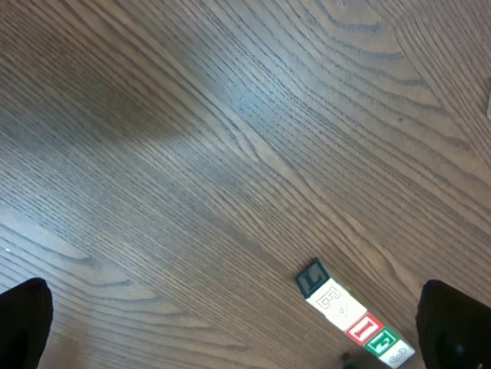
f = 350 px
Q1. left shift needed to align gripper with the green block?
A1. Nope.

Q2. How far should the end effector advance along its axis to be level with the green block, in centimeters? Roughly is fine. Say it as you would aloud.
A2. Sixteen centimetres.

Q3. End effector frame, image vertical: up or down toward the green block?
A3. Down.

